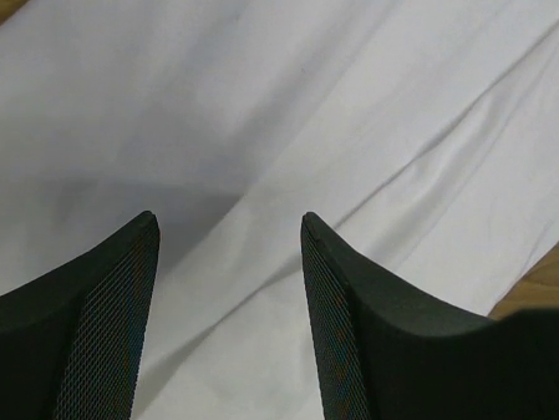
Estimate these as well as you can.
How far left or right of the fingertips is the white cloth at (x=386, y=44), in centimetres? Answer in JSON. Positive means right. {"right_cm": 5.9}
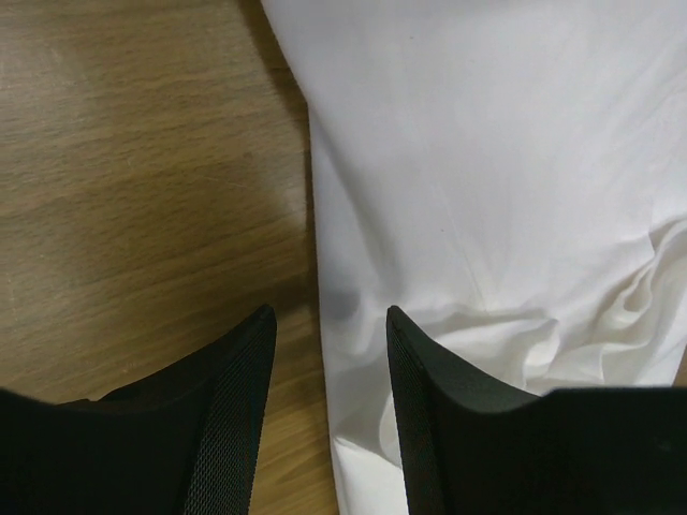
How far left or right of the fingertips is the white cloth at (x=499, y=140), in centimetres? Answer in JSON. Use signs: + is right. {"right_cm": 6.6}
